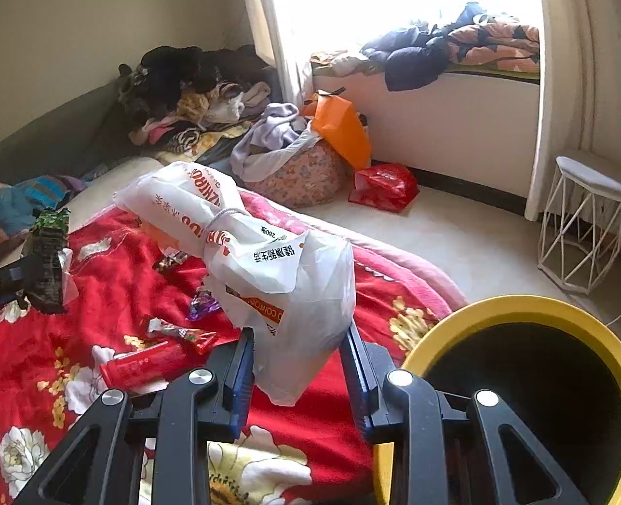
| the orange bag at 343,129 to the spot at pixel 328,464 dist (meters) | 1.460 |
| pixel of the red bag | 384,184 |
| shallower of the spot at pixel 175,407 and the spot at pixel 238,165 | spot at pixel 175,407 |
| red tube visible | Yes |
